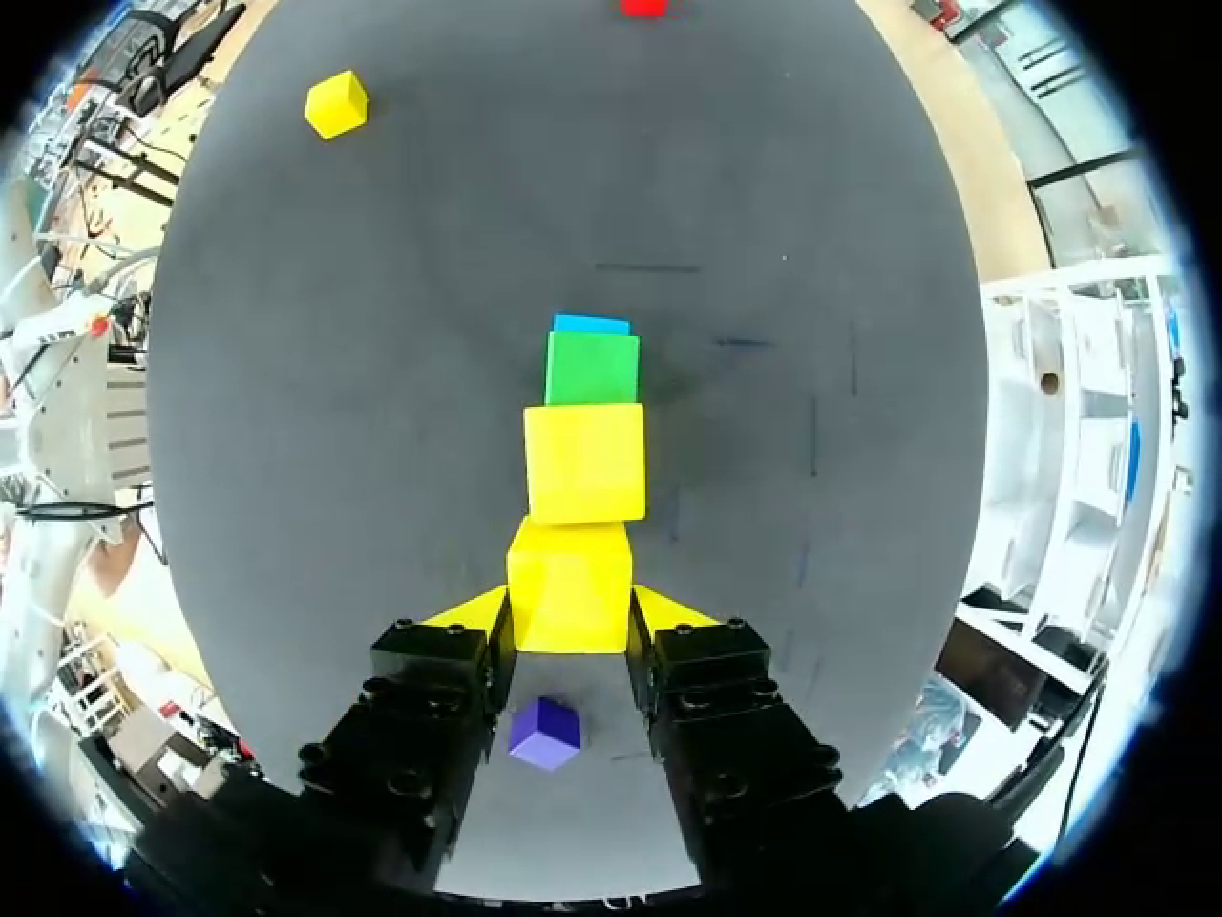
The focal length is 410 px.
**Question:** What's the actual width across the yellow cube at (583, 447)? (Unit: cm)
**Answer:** 2.9 cm

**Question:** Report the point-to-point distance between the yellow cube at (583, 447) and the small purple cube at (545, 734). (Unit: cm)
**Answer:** 17.2 cm

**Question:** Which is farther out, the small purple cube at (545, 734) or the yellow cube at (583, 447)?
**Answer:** The small purple cube

